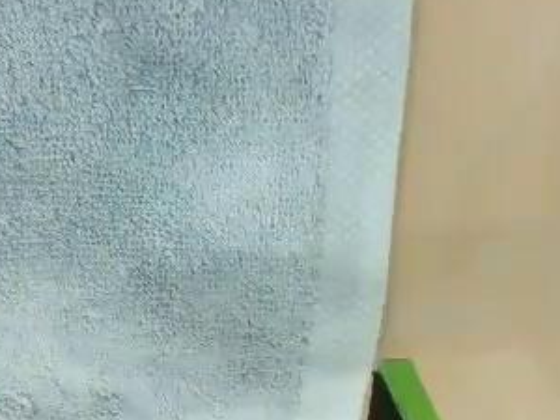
Prompt: Looking at this photo, what's the depth of the surface at (264, 223)?
[A] 11.1 cm
[B] 15.9 cm
[C] 7.8 cm
Response: [B] 15.9 cm

Prompt: Can you tell how far the surface at (58, 47) is from the camera?
[A] 29.7 cm
[B] 20.3 cm
[C] 13.9 cm
[D] 43.4 cm
Response: [C] 13.9 cm

Prompt: distance from camera to the surface at (70, 247)?
[A] 28.1 cm
[B] 15.8 cm
[C] 4.9 cm
[D] 8.8 cm
Response: [B] 15.8 cm

Prompt: Please report the distance between the lens and the surface at (55, 211).
[A] 15.3 cm
[B] 33.8 cm
Response: [A] 15.3 cm

Prompt: Tell me the distance from the viewpoint to the surface at (90, 344).
[A] 16.8 cm
[B] 31.3 cm
Response: [A] 16.8 cm

